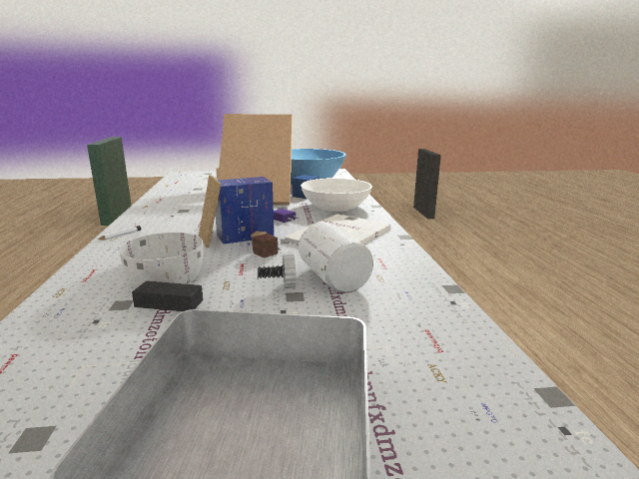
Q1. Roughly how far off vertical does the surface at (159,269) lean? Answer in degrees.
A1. 5 deg.

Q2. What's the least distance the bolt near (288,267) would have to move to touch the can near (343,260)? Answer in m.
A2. 0.02 m.

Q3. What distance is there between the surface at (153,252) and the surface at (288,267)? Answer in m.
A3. 0.24 m.

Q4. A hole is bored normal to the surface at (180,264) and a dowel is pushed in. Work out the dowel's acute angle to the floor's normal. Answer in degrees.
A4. 86 deg.

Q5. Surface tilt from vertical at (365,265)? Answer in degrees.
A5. 1 deg.

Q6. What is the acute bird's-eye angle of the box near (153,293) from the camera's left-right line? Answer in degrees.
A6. 9 deg.

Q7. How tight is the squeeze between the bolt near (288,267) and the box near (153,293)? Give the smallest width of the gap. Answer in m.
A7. 0.08 m.

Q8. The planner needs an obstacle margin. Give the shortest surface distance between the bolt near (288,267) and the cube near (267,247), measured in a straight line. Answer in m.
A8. 0.09 m.

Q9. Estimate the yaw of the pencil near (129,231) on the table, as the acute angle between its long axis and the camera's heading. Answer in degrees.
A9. 36 deg.

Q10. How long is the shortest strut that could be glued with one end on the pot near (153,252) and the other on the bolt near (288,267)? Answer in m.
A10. 0.09 m.

